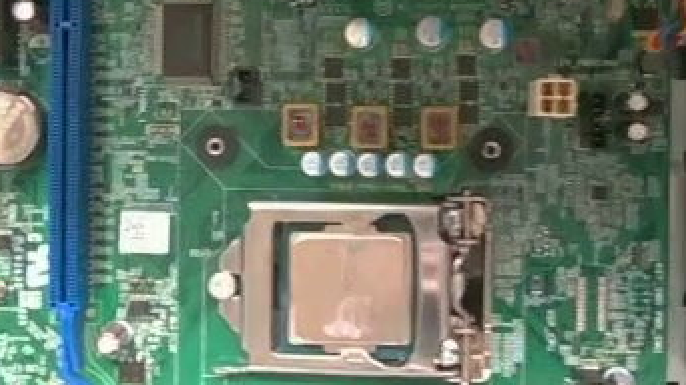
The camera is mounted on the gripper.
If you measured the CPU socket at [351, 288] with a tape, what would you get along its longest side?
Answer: 67 millimeters
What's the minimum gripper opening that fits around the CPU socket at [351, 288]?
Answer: 46 millimeters
